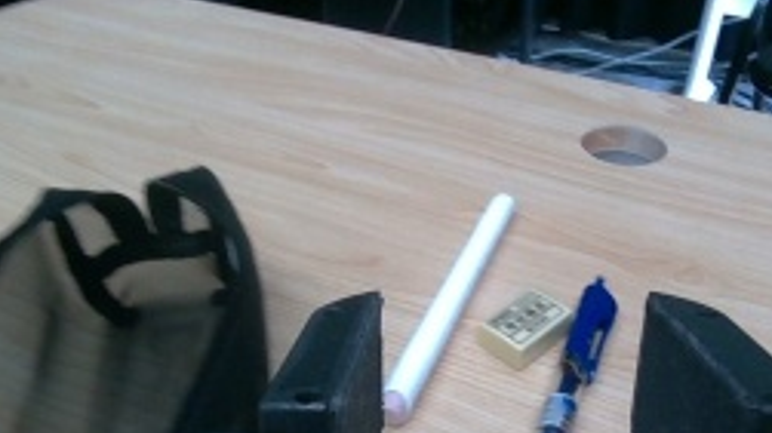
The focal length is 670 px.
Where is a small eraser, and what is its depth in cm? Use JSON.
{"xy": [521, 333], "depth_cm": 25.7}
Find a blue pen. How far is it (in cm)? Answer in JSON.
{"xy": [598, 308], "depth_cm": 27.1}
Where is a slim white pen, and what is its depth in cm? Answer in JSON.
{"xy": [410, 373], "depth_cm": 24.3}
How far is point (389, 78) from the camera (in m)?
0.469
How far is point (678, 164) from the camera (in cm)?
37.8
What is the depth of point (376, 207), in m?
0.345
